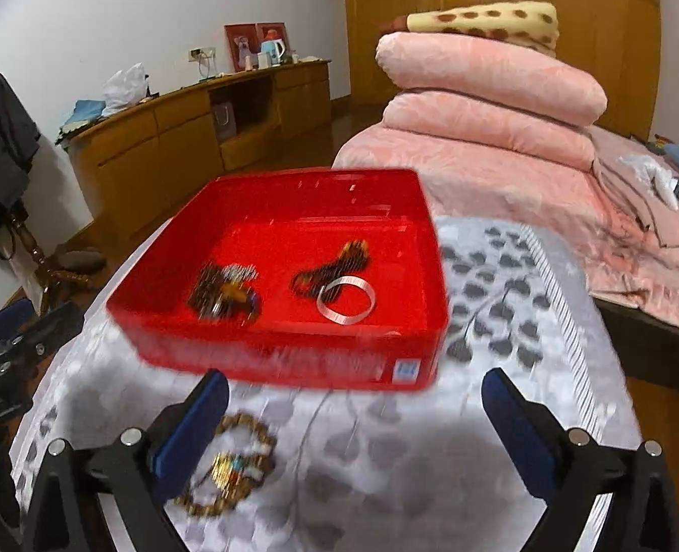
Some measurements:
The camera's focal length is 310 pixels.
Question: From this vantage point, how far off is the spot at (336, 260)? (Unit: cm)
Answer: 28.7

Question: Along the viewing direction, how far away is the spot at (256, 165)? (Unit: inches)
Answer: 74.2

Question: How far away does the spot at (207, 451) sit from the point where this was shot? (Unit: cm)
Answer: 17.0

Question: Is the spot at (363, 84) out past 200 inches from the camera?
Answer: No.

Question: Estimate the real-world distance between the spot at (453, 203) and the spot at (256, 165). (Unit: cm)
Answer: 157.4

